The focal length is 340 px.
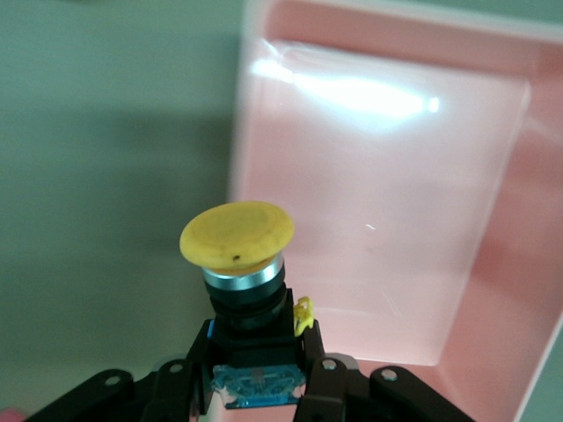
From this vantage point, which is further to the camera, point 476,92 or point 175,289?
point 175,289

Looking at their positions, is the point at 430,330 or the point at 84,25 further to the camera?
the point at 430,330

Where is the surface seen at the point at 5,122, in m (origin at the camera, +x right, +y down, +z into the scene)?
(-0.237, -0.077, 0.288)

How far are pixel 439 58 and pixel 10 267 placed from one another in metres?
0.428

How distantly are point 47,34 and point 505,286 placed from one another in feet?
1.417

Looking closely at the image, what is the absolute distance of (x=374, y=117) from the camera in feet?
0.949

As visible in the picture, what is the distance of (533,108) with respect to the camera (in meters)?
0.279

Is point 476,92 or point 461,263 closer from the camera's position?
point 476,92

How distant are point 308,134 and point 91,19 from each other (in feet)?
0.635

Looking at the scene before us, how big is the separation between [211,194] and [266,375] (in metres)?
0.206

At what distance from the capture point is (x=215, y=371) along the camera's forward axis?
0.128 m

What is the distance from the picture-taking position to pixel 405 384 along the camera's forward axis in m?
0.103

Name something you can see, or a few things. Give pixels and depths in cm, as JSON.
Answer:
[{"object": "button", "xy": [242, 268], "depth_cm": 11.3}]

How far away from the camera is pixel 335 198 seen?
31.2cm

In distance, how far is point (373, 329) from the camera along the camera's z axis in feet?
1.169

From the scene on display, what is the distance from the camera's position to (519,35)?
0.649 feet

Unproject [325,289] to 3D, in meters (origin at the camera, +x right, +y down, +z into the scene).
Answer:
(0.041, 0.077, 0.341)

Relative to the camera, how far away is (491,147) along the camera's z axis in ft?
0.979
